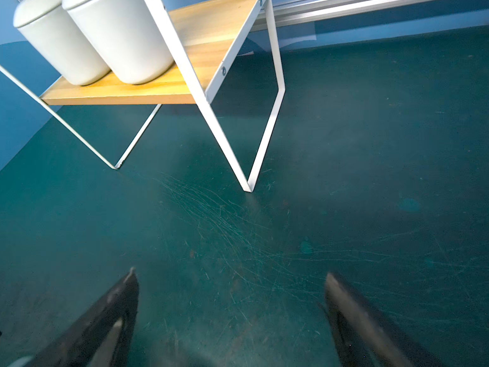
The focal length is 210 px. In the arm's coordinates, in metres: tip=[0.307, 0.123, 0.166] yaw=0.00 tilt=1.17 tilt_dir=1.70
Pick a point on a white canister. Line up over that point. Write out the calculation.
White canister: at (43, 22)
Spot straight below the gripper: (274, 325)
Error right in the picture ≈ -0.184 m
Error up in the picture ≈ 0.234 m
Picture right, in the arm's axes = (cos(yaw), sin(yaw)) = (cos(0.00), sin(0.00)) = (1.000, 0.000)
Picture up, in the arm's axes = (-sin(yaw), cos(yaw)) = (0.000, 1.000)
Move = error right × picture right + error up × picture up = -0.184 × (1.000, 0.000) + 0.234 × (0.000, 1.000) = (-0.184, 0.234) m
New position = tip + move = (0.307, 0.123) + (-0.184, 0.234) = (0.123, 0.357) m
Length of the move = √((-0.184)² + 0.234²) = 0.298 m
Lined up before the move (within 0.02 m)? 0.298 ≥ 0.02, so no
